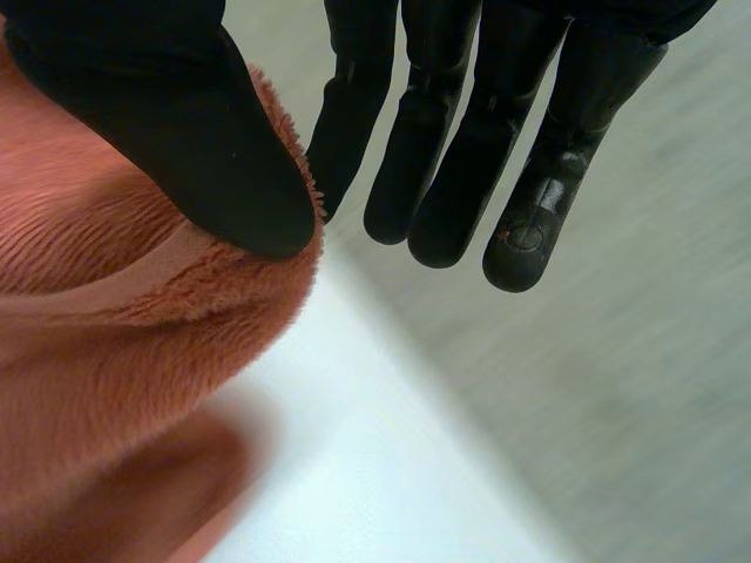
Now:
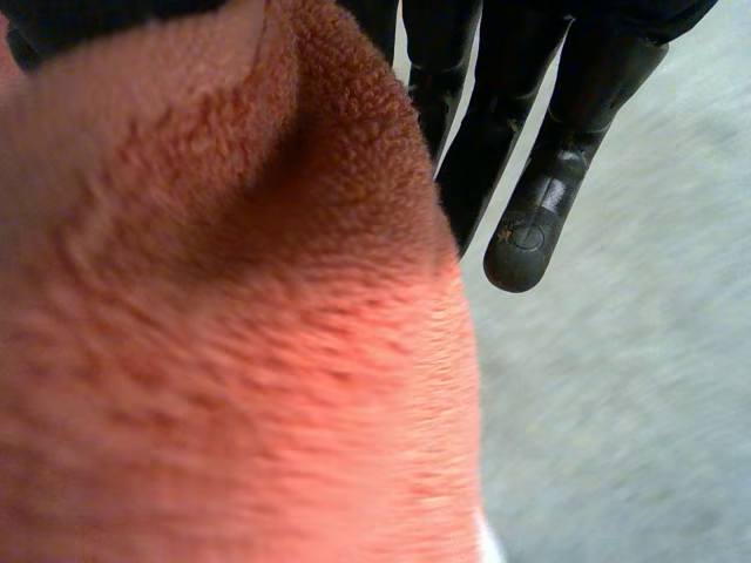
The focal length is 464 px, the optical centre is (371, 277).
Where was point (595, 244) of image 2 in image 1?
[746, 245]
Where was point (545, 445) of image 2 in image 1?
[690, 508]
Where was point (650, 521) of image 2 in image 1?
out of view
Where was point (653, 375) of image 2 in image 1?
out of view
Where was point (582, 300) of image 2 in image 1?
[732, 318]
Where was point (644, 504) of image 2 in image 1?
out of view
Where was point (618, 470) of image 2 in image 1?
out of view
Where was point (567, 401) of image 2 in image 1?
[718, 450]
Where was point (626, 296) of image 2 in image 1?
out of view
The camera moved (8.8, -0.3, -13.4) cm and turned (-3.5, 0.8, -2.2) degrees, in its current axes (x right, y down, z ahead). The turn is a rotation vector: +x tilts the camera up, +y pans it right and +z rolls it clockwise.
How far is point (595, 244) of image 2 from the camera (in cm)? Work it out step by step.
Match in image 1: (746, 245)
Lens distortion: small
With the camera's turn undone = (746, 245) rotated by (3.5, -0.8, 2.2) degrees = (739, 231)
Parallax in x = 739 - 595 = 144 px
Pixels from centre = 739 - 371 = 368 px
Depth = (focal length × move right - pixels from centre × move ahead) / parallax = (464 × 8.8 - 368 × (-13.4)) / 144 = (4083.2 - (-4931.2)) / 144 = 9014.4 / 144 = 62.6 cm
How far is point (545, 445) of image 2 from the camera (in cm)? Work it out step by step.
Match in image 1: (690, 508)
Lens distortion: small
With the camera's turn undone = (690, 508) rotated by (3.5, -0.8, 2.2) degrees = (664, 483)
Parallax in x = 664 - 545 = 119 px
Pixels from centre = 664 - 371 = 293 px
Depth = (focal length × move right - pixels from centre × move ahead) / parallax = (464 × 8.8 - 293 × (-13.4)) / 119 = (4083.2 - (-3926.2)) / 119 = 8009.4 / 119 = 67.3 cm
